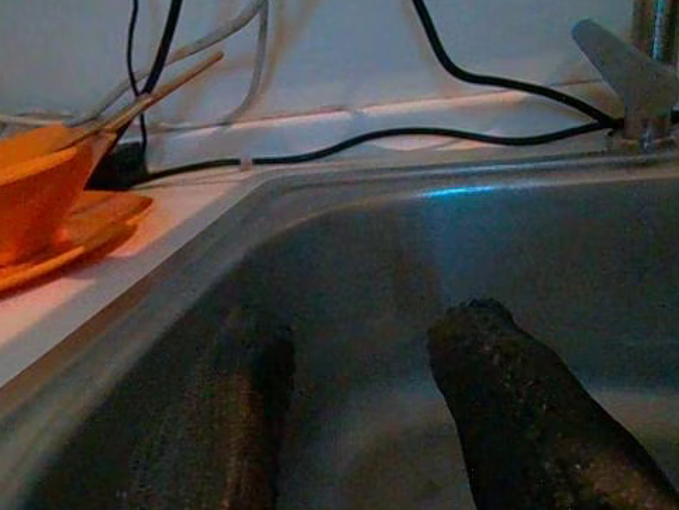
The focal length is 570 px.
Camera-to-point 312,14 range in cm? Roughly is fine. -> roughly 43 centimetres
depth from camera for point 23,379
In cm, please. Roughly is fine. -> roughly 20 centimetres
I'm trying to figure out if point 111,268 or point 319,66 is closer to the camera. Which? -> point 111,268
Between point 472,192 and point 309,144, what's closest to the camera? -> point 472,192
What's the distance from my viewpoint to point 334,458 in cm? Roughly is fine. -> roughly 36 centimetres
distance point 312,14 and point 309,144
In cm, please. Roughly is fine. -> roughly 10 centimetres
